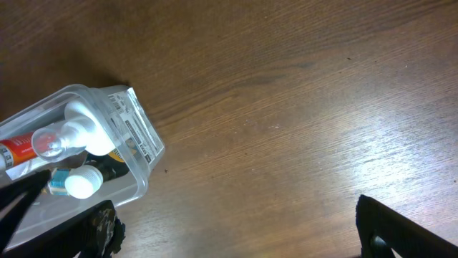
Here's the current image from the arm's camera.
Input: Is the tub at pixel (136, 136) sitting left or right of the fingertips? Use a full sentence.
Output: In the photo, the tub at pixel (136, 136) is found to the left of the gripper.
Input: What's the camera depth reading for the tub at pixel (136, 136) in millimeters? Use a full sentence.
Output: Measured from the camera, the tub at pixel (136, 136) is 267 millimeters away.
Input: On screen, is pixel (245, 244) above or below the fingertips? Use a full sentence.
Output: In the shot, pixel (245, 244) is below the fingertips.
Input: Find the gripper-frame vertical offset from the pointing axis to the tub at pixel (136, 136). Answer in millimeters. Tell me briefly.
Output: It's 48 millimeters down in the gripper's frame.
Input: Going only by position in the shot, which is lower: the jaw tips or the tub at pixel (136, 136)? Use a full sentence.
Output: The jaw tips are lower in the shot.
